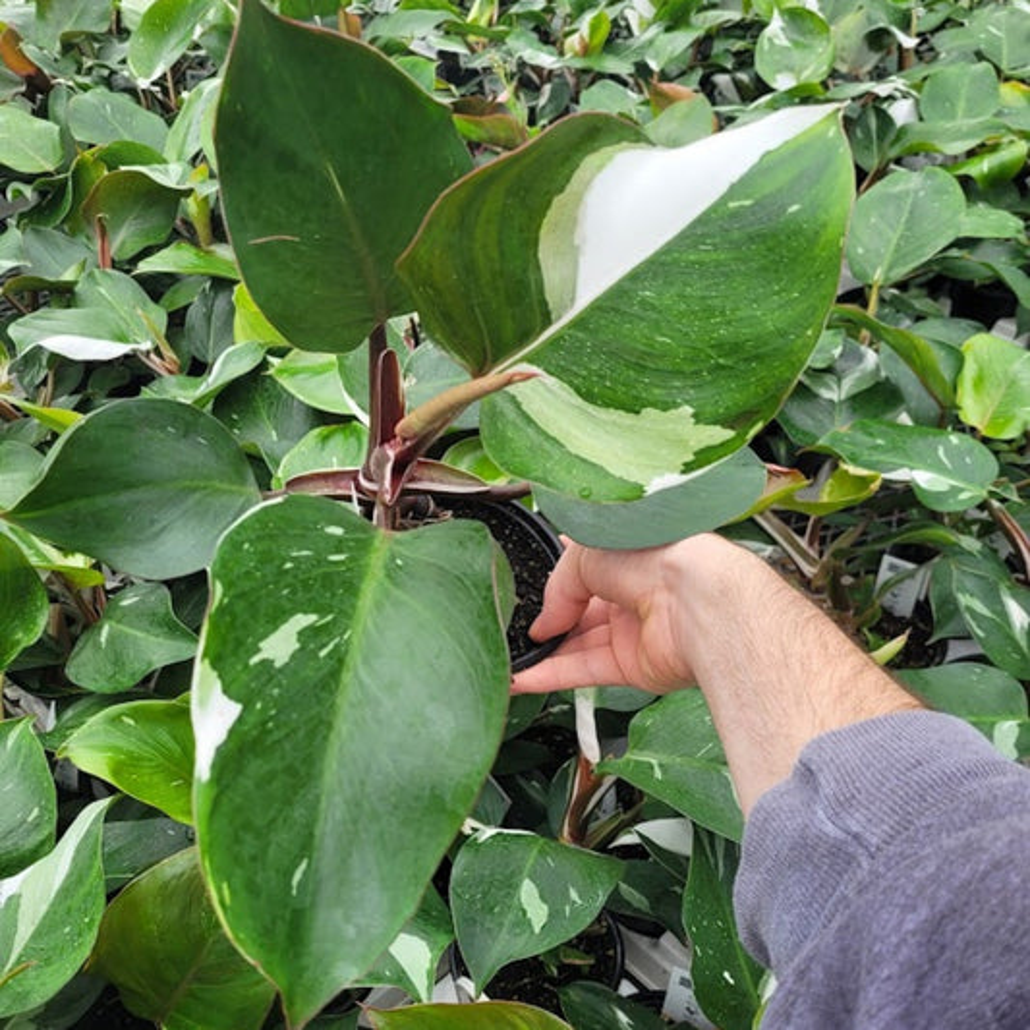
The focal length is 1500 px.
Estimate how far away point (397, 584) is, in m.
0.546
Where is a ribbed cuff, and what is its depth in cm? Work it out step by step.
Position in the image: (847, 820)
Edge pixels: (739, 920), (959, 719)
Span in the image = √((959 − 739)² + (920 − 719)²) = 298 px
Actual span ≈ 10.7 cm
Depth = focal length × actual span / span in the image = 1500 × 10.7 / 298 = 53.9 cm
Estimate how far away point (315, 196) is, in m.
0.545
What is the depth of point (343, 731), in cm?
50.3
